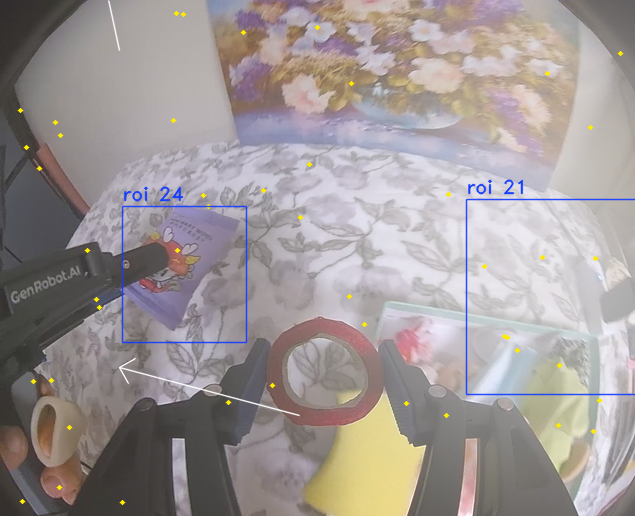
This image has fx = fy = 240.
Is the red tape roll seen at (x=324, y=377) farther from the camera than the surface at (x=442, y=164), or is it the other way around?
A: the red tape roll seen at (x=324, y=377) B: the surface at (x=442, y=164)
B

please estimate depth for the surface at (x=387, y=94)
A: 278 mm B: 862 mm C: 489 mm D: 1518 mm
A

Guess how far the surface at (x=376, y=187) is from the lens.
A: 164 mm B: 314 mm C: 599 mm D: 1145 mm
B

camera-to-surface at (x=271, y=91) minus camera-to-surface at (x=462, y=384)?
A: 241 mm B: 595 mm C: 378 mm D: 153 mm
D

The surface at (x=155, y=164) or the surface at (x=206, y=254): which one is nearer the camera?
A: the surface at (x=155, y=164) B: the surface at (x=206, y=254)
B

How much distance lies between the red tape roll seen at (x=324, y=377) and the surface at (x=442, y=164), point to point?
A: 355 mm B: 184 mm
A

